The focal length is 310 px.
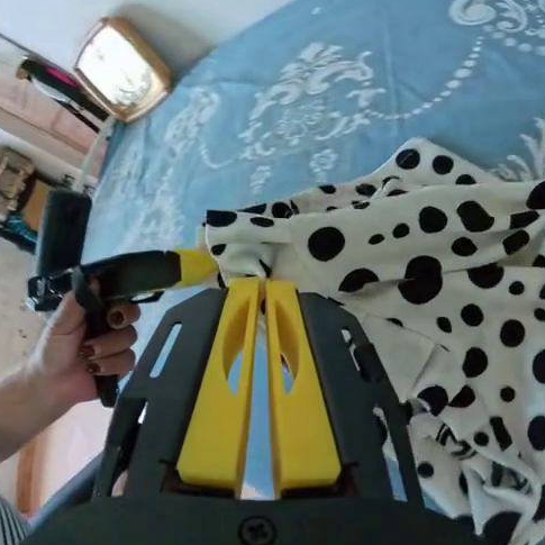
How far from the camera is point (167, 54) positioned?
3.680ft

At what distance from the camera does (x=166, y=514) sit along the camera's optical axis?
1.72 inches

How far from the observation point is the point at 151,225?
838 millimetres

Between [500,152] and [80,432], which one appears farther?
[80,432]

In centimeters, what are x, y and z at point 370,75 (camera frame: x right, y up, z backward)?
(17.6, 35.2, -49.0)

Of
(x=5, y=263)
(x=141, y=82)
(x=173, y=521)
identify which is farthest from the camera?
(x=5, y=263)

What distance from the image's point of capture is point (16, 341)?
3.029 metres

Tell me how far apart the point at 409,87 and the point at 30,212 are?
10.952 feet

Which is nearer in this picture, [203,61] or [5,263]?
[203,61]

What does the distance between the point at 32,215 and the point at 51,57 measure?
6.222ft

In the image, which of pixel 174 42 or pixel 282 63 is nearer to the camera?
pixel 282 63

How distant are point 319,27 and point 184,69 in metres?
0.775

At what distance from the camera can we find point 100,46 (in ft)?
3.371

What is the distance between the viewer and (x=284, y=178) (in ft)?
1.773

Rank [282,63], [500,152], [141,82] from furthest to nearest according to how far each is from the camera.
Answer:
1. [141,82]
2. [282,63]
3. [500,152]

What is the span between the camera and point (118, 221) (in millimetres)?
1028

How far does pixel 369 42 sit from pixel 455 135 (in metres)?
0.328

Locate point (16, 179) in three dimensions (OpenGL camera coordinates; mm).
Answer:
(-2378, 908, -2281)

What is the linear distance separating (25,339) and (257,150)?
4.062 m

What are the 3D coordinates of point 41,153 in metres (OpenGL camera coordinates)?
(-2.053, 1.096, -2.248)

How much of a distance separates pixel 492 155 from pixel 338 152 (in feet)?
0.771

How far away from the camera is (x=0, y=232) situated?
2467 millimetres

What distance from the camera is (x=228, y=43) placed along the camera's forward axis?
97.6cm
